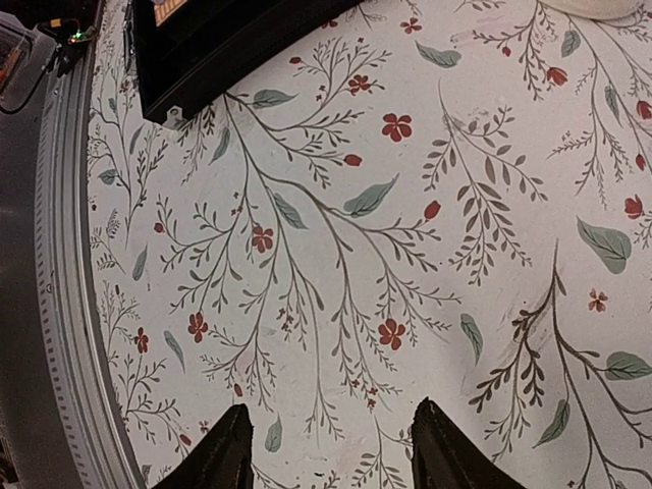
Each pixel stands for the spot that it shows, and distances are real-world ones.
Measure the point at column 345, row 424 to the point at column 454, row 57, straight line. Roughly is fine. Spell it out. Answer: twenty centimetres
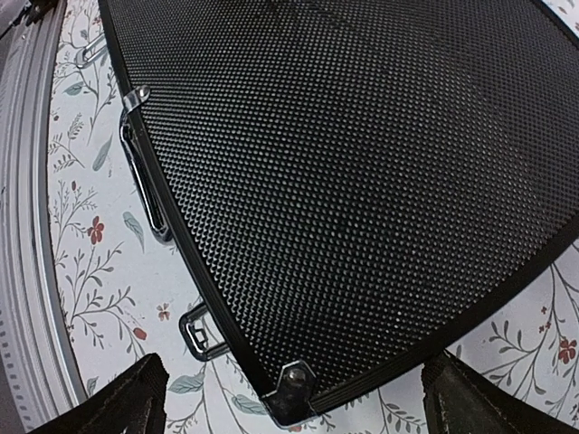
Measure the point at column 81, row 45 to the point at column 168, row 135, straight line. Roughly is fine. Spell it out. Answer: twenty-six centimetres
